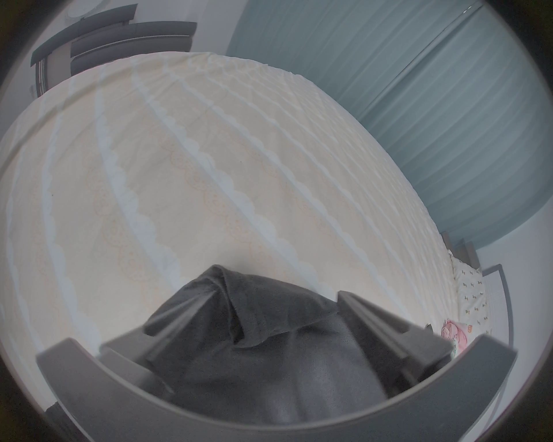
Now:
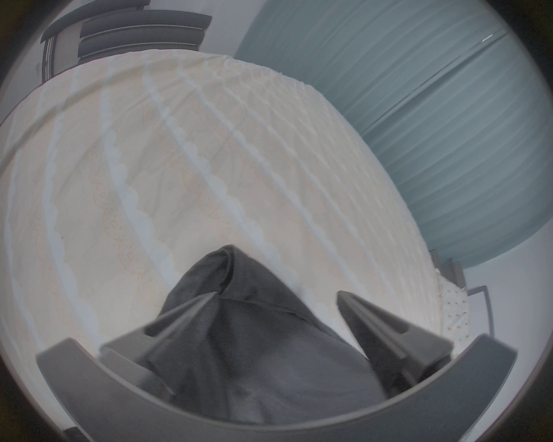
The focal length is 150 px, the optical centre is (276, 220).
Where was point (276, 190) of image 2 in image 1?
[254, 149]
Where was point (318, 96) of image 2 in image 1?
[309, 82]
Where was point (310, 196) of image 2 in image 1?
[294, 156]
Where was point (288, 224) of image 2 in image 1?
[266, 177]
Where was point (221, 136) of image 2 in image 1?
[200, 111]
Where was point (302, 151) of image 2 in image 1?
[285, 121]
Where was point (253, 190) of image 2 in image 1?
[228, 148]
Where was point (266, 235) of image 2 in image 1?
[239, 185]
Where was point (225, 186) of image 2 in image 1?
[199, 146]
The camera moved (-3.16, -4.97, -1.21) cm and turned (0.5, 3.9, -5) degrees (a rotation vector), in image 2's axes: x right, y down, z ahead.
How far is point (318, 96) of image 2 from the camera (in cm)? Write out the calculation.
In image 1: (309, 82)
Lens distortion: too large to triangulate
Depth ≈ 67.0 cm
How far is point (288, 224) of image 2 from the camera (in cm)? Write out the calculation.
In image 1: (266, 177)
Lens distortion: small
Corrected for the turn = (266, 177) rotated by (-0.5, -3.9, 5) degrees = (259, 177)
Parallax in y = 177 - 224 = -47 px
Pixels from centre = 177 - 220 = -43 px
Depth = (focal length · move down - pixels from centre · move ahead) / parallax = (150 · (-4.97) - (-43) · (-1.21)) / (-47) = (-745.5 - 52.03) / (-47) = -797.53 / (-47) = 17.0 cm
